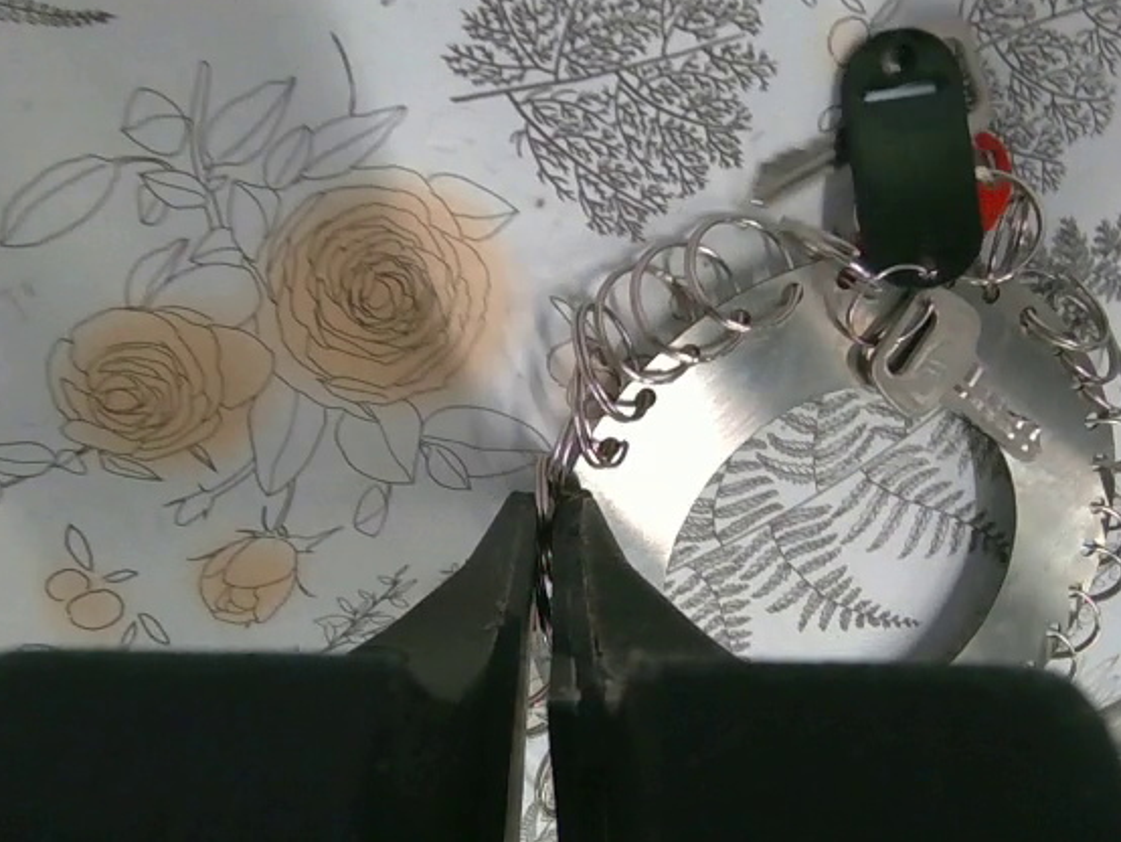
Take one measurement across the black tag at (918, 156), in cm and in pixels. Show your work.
Actual size: about 2.3 cm
Endpoints: (850, 167), (974, 148)
Apparent size = sqrt((974 - 850)^2 + (167 - 148)^2) = 125 px
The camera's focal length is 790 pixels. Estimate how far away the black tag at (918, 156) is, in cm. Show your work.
Depth = focal length * actual size / apparent size = 790 * 2.3 / 125 = 14.5 cm
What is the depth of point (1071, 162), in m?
0.168
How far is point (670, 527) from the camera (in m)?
0.164
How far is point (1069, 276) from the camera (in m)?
0.176
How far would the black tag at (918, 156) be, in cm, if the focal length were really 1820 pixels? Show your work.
Depth = focal length * actual size / apparent size = 1820 * 2.3 / 125 = 33.5 cm
